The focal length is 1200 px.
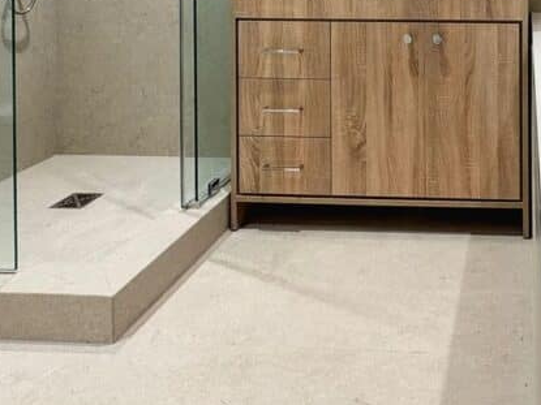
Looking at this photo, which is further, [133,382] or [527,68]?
[527,68]

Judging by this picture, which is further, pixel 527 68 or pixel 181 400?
pixel 527 68

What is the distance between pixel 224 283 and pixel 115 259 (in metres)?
0.41

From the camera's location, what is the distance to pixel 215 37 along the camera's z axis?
14.1 feet

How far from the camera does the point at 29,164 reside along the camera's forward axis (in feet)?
16.7

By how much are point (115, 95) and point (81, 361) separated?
2.51m

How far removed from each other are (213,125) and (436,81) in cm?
82

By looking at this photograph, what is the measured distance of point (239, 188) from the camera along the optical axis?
4.41 m

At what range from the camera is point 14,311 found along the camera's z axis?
313cm

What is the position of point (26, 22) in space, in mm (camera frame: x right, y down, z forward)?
(-1005, -740, 4909)

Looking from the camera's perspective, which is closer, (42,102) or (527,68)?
(527,68)

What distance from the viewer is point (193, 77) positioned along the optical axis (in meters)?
4.10

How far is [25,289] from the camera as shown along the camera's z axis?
10.3ft

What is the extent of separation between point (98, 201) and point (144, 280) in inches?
39.9

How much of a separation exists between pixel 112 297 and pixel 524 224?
1743 mm

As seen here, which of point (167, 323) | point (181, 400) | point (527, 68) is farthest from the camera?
point (527, 68)

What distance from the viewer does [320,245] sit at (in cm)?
423

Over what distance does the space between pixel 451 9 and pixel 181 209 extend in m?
1.17

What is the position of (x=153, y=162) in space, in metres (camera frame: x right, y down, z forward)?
(-0.51, -0.18, 5.21)

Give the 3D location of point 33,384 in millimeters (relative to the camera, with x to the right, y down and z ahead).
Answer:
(-547, 418, 2826)

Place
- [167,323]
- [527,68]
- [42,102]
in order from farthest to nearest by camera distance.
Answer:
[42,102] > [527,68] > [167,323]

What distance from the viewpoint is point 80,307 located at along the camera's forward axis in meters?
3.11

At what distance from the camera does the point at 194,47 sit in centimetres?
409
